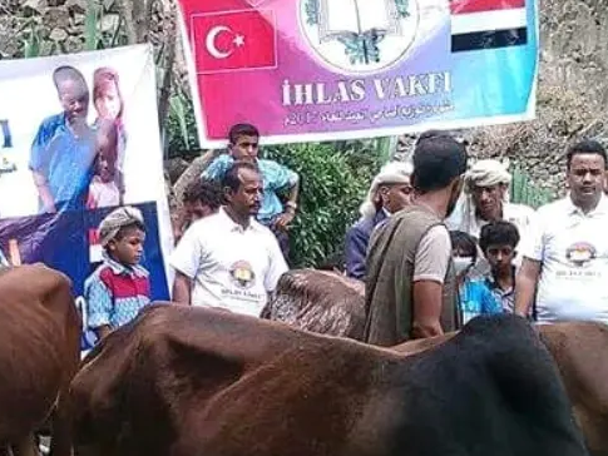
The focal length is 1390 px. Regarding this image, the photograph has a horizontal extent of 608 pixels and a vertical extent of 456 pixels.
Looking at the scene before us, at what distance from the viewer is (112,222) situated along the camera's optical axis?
7.56m

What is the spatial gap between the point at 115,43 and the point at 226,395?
8035 millimetres

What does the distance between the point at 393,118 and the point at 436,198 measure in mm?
4056

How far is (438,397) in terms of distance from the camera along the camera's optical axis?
13.9ft

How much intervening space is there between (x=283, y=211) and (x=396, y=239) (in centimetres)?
315

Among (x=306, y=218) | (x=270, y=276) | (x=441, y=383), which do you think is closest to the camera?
(x=441, y=383)

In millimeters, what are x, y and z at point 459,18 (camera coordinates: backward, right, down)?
(-9802, 1053, -1426)

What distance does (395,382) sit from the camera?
4307 millimetres

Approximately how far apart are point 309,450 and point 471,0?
609 centimetres

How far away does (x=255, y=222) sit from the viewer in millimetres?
7670

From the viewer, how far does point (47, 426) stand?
771 cm

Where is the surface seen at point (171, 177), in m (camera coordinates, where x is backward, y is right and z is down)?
(-10.27, -0.98, -0.37)

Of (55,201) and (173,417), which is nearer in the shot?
(173,417)

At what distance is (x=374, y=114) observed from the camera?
31.3ft

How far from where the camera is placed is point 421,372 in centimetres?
432

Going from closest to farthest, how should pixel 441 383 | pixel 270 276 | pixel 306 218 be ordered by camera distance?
1. pixel 441 383
2. pixel 270 276
3. pixel 306 218

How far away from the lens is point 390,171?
313 inches

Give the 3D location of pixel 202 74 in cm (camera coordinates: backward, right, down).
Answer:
(-921, -67, -100)

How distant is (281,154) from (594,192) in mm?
4270

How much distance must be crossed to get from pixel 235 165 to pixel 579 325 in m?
2.54

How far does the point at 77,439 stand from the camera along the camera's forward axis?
188 inches

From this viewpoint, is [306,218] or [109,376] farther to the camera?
[306,218]
